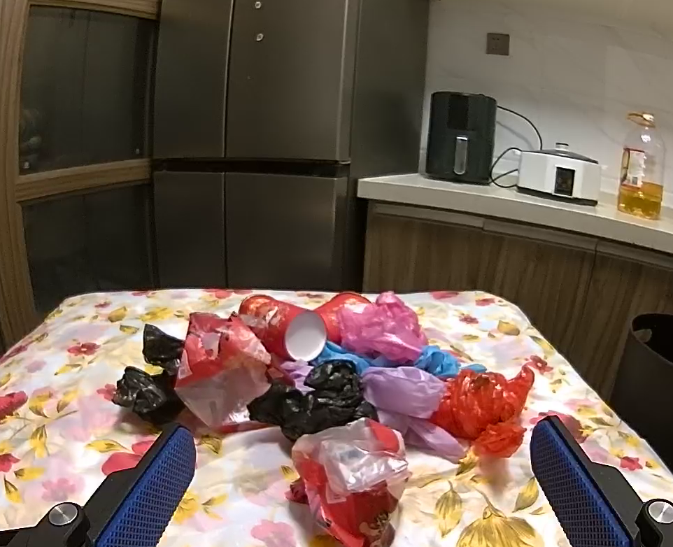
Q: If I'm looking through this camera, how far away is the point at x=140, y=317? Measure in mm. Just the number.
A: 565
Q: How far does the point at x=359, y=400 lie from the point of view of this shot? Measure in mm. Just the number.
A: 342
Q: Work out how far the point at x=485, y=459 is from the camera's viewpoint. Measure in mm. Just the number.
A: 320
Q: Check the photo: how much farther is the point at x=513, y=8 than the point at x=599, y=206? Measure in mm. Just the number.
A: 194
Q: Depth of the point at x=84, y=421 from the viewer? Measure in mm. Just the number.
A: 327
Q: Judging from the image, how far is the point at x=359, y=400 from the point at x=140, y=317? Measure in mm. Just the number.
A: 378
